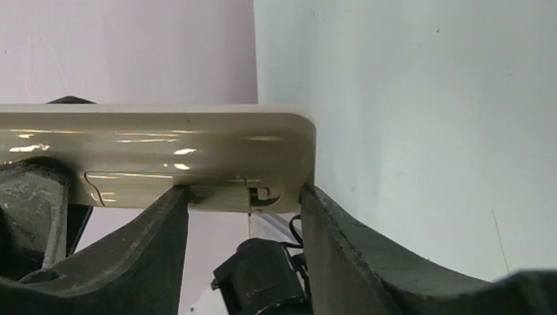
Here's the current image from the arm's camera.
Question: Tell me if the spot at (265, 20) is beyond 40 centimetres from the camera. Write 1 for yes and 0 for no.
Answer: 1

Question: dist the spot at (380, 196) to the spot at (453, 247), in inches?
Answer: Roughly 3.6 inches.

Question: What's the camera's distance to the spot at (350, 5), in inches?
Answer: 17.2 inches, roughly.

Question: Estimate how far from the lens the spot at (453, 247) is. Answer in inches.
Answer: Somewhere near 14.2 inches.

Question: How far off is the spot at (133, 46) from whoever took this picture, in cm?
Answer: 63.7 centimetres.

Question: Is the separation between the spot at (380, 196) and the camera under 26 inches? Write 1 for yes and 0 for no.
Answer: 1

